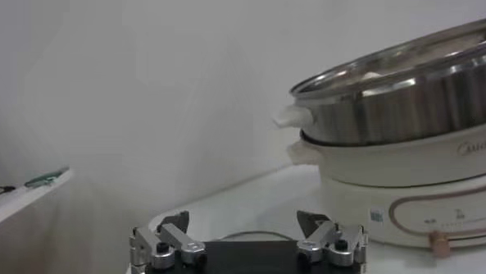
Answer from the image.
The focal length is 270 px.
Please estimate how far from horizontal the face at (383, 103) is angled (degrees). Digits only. 86
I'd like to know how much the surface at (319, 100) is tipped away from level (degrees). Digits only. 87
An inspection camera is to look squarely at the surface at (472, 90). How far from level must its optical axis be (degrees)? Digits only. 1
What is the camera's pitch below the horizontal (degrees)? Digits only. 12
